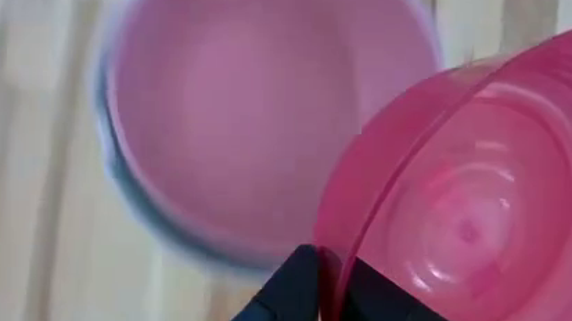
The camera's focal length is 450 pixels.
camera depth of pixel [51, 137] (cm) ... 31
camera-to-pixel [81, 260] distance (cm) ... 30
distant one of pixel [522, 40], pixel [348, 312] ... pixel [522, 40]
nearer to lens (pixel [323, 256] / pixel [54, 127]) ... pixel [323, 256]
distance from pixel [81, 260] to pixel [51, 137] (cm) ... 9
